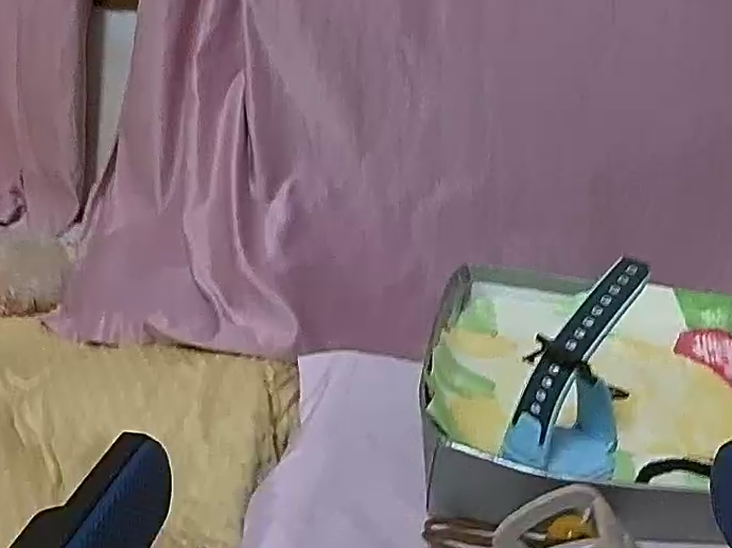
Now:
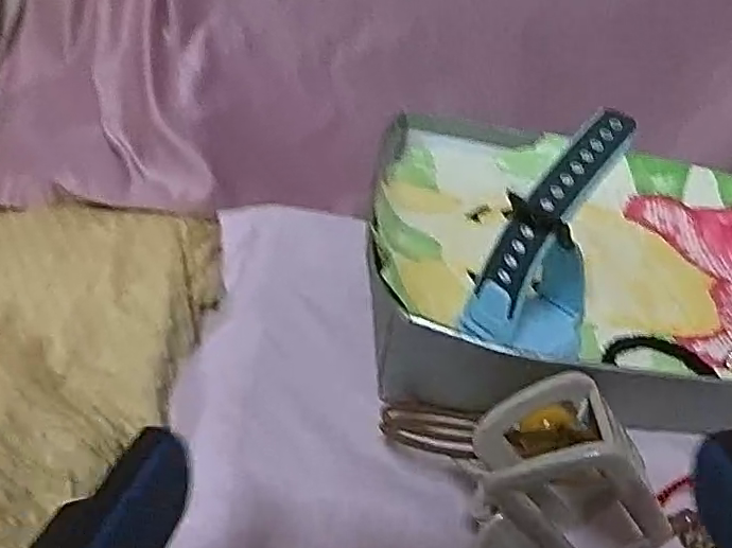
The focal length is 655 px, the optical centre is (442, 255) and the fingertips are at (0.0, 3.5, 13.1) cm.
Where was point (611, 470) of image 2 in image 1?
out of view
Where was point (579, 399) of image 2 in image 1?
[583, 505]
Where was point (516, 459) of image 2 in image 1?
out of view
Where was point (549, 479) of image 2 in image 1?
out of view
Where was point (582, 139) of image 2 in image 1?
[603, 283]
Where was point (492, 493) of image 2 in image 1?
out of view
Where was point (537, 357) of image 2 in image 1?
[565, 478]
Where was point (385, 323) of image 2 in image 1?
[431, 450]
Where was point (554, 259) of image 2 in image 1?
[584, 392]
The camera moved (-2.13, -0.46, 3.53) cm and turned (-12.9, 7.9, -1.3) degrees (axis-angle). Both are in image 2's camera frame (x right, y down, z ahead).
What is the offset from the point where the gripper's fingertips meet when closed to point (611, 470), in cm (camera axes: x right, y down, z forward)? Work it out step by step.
In image 1: out of view, so can't triangulate
Estimated depth: about 14.9 cm
Right of the camera: about 4.1 cm
Down from the camera: about 5.2 cm
From the fingertips = (right, down, depth) - fingertips = (4.1, 5.2, 14.9) - (0.0, 3.5, 13.1) = (4.1, 1.7, 1.8) cm
Would the fingertips close on that exact spot? no
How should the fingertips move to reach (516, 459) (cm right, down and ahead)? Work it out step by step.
In image 1: out of view, so can't triangulate
Estimated depth: about 16.6 cm
Right of the camera: about 1.9 cm
Down from the camera: about 5.4 cm
From the fingertips = (right, down, depth) - fingertips = (1.9, 5.4, 16.6) - (0.0, 3.5, 13.1) = (1.9, 1.9, 3.5) cm
Would the fingertips close on that exact spot? no
